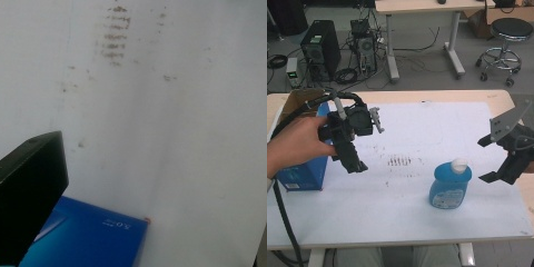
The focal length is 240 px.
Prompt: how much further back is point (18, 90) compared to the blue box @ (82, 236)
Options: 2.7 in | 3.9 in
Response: 2.7 in

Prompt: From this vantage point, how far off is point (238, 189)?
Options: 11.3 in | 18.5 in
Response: 11.3 in

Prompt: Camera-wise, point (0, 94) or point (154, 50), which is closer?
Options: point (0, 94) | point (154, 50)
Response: point (154, 50)

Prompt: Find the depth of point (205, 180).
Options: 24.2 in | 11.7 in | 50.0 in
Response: 11.7 in

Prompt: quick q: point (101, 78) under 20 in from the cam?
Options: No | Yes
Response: Yes

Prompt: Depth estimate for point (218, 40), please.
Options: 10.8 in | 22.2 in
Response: 10.8 in

